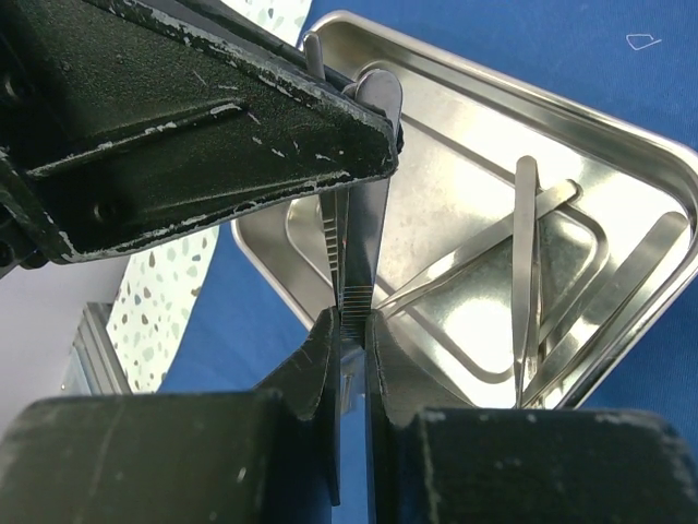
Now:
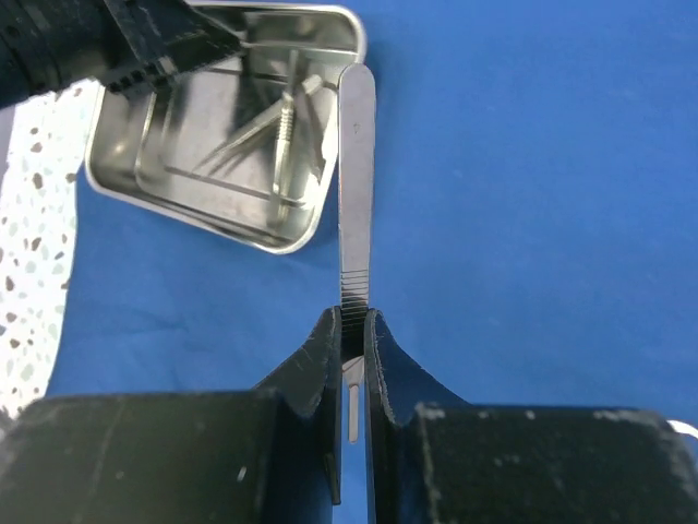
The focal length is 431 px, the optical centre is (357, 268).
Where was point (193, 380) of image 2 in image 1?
hidden
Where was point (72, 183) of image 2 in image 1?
hidden
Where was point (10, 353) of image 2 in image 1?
[140, 326]
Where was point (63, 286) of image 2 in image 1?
[193, 292]
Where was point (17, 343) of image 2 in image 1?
[147, 321]
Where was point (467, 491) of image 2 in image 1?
on the gripper
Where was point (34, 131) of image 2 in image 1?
hidden
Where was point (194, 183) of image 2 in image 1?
hidden
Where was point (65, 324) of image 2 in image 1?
[186, 334]
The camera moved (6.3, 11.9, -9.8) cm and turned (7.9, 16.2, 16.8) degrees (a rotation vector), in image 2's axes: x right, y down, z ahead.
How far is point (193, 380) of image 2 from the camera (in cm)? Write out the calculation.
In image 1: hidden, so can't triangulate
Depth by eye ≈ 35.4 cm
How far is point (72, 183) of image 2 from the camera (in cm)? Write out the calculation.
In image 1: hidden, so can't triangulate
Depth by eye ≈ 44.4 cm
